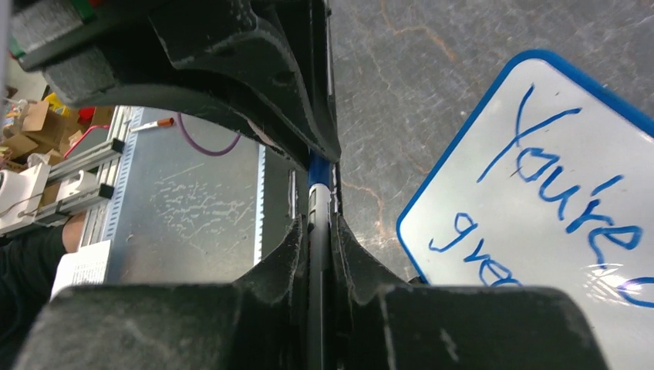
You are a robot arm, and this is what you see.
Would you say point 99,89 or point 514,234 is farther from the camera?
point 514,234
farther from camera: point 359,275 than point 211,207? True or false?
false
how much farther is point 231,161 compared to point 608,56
approx. 209 millimetres
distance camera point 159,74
approx. 89 millimetres
